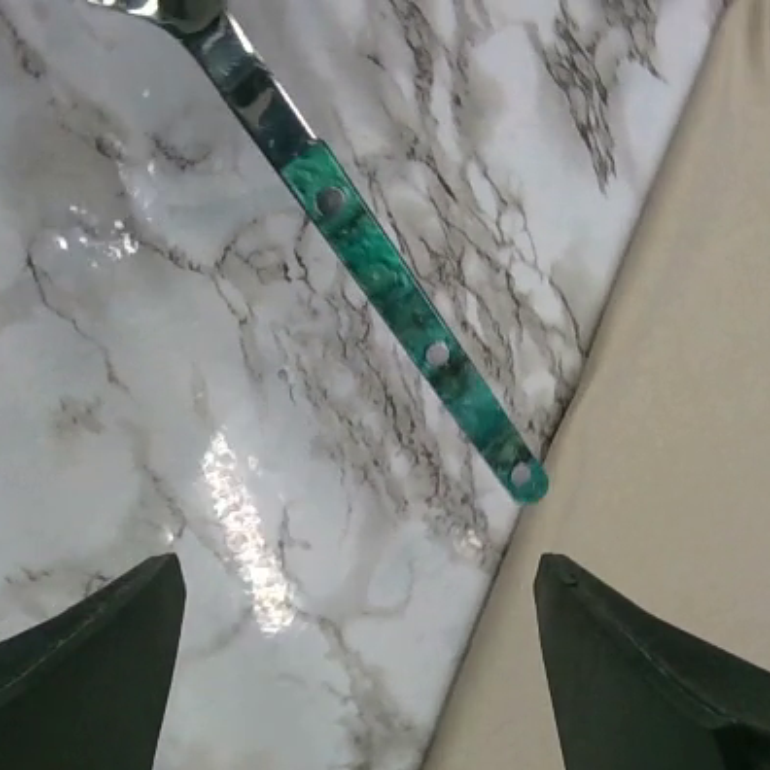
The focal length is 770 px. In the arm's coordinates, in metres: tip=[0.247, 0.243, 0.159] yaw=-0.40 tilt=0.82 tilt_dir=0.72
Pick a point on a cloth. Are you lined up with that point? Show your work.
Cloth: pixel (697, 494)
Where the gripper would land if lowered straight down: (201, 472)
Gap right in the image: about 0.241 m
Gap up in the image: about -0.029 m
Image right, in the arm's axes = (cos(yaw), sin(yaw)) = (cos(-0.40), sin(-0.40)) = (0.921, -0.389)
Image up, in the arm's axes = (-sin(yaw), cos(yaw)) = (0.389, 0.921)
Move = gap right * image right + gap up * image up = 0.241 * (0.921, -0.389) + (-0.029) * (0.389, 0.921) = (0.211, -0.120) m
Goal = tip + move = (0.247, 0.243) + (0.211, -0.120) = (0.458, 0.123) m
Distance to move = sqrt(0.211^2 + (-0.120)^2) = 0.243 m
Lined up (within 0.02 m)? 0.243 >= 0.02, so no
